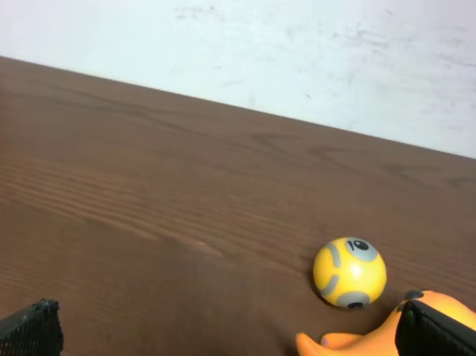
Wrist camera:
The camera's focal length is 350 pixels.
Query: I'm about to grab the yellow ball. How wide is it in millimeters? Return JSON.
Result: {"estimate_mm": 56}
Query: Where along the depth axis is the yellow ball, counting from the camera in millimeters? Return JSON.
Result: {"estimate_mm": 274}
